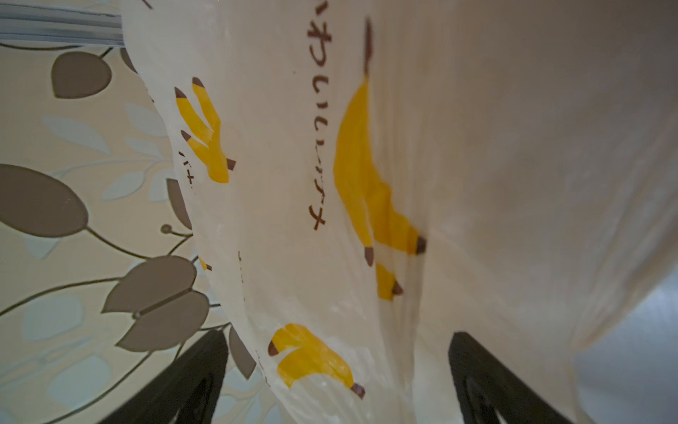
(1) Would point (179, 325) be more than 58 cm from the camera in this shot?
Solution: no
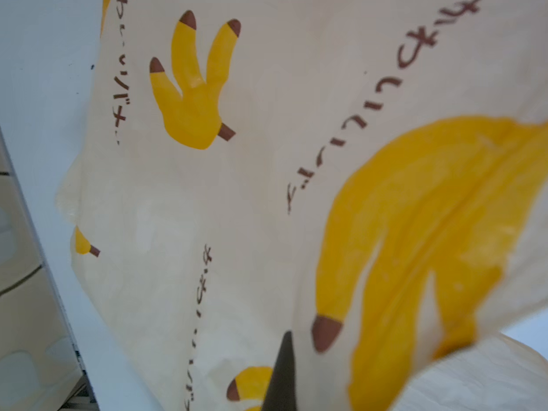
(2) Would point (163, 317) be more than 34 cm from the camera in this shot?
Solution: no
